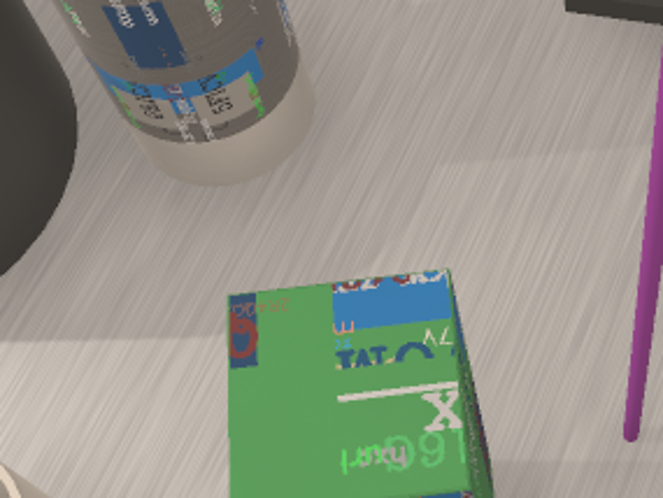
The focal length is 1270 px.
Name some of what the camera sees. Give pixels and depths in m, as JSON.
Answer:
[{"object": "box", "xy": [364, 452], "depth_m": 0.349}]

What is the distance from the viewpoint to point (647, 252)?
368 millimetres

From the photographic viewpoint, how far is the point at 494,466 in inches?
21.14

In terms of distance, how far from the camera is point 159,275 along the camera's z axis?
60.6 centimetres

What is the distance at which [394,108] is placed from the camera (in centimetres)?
62.5

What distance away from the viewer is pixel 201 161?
60.1cm
